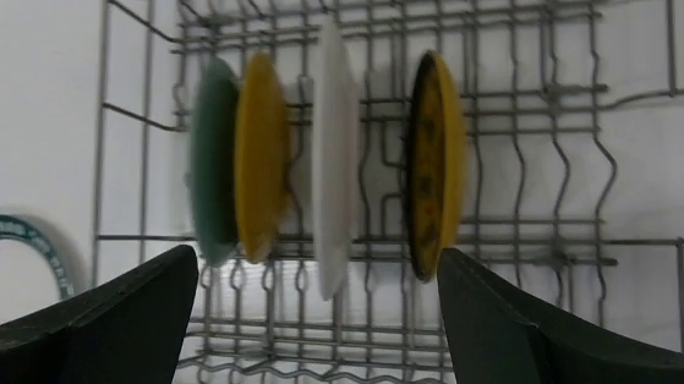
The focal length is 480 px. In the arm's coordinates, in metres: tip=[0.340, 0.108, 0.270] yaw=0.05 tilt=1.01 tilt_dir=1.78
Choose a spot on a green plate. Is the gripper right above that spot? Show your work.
Green plate: pixel (213, 121)
Where the gripper would land: (404, 256)
Gap right in the image ≈ -0.096 m
Gap up in the image ≈ 0.079 m
Image right, in the arm's axes = (cos(yaw), sin(yaw)) = (cos(0.05), sin(0.05)) = (0.999, 0.050)
Image up, in the arm's axes = (-sin(yaw), cos(yaw)) = (-0.050, 0.999)
Move = gap right * image right + gap up * image up = -0.096 * (0.999, 0.050) + 0.079 * (-0.050, 0.999) = (-0.100, 0.074) m
Target = tip + move = (0.340, 0.108) + (-0.100, 0.074) = (0.240, 0.182) m
Length of the move = sqrt((-0.100)^2 + 0.074^2) = 0.124 m
Lined up (within 0.02 m)? 0.124 >= 0.02, so no
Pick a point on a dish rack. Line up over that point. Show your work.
Dish rack: pixel (565, 20)
Where the gripper would land: (404, 256)
Gap right in the image ≈ 0.129 m
Gap up in the image ≈ 0.181 m
Image right, in the arm's axes = (cos(yaw), sin(yaw)) = (cos(0.05), sin(0.05)) = (0.999, 0.050)
Image up, in the arm's axes = (-sin(yaw), cos(yaw)) = (-0.050, 0.999)
Move = gap right * image right + gap up * image up = 0.129 * (0.999, 0.050) + 0.181 * (-0.050, 0.999) = (0.120, 0.187) m
Target = tip + move = (0.340, 0.108) + (0.120, 0.187) = (0.460, 0.295) m
Length of the move = sqrt(0.120^2 + 0.187^2) = 0.222 m
Lined up before the move (within 0.02 m)? 0.222 >= 0.02, so no
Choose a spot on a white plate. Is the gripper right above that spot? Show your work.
White plate: pixel (335, 109)
Where the gripper would land: (404, 256)
Gap right in the image ≈ -0.019 m
Gap up in the image ≈ 0.079 m
Image right, in the arm's axes = (cos(yaw), sin(yaw)) = (cos(0.05), sin(0.05)) = (0.999, 0.050)
Image up, in the arm's axes = (-sin(yaw), cos(yaw)) = (-0.050, 0.999)
Move = gap right * image right + gap up * image up = -0.019 * (0.999, 0.050) + 0.079 * (-0.050, 0.999) = (-0.023, 0.078) m
Target = tip + move = (0.340, 0.108) + (-0.023, 0.078) = (0.317, 0.186) m
Length of the move = sqrt((-0.023)^2 + 0.078^2) = 0.081 m
Lined up (within 0.02 m)? 0.081 >= 0.02, so no
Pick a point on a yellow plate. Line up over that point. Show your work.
Yellow plate: pixel (262, 157)
Where the gripper would land: (404, 256)
Gap right in the image ≈ -0.069 m
Gap up in the image ≈ 0.059 m
Image right, in the arm's axes = (cos(yaw), sin(yaw)) = (cos(0.05), sin(0.05)) = (0.999, 0.050)
Image up, in the arm's axes = (-sin(yaw), cos(yaw)) = (-0.050, 0.999)
Move = gap right * image right + gap up * image up = -0.069 * (0.999, 0.050) + 0.059 * (-0.050, 0.999) = (-0.072, 0.055) m
Target = tip + move = (0.340, 0.108) + (-0.072, 0.055) = (0.268, 0.163) m
Length of the move = sqrt((-0.072)^2 + 0.055^2) = 0.091 m
Lined up before the move (within 0.02 m)? 0.091 >= 0.02, so no
